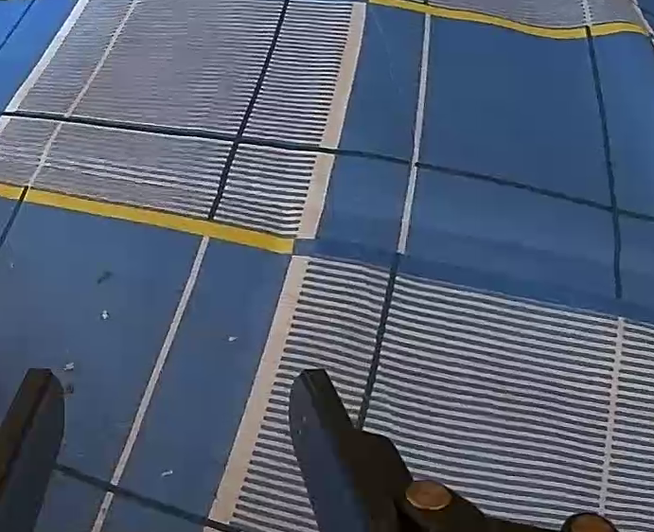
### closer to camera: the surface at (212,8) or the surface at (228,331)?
surface at (228,331)

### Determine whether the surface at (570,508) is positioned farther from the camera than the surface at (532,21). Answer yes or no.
no

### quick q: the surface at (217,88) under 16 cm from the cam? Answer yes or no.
no

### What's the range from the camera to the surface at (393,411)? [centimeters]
19.8

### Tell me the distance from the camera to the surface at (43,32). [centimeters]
30.3

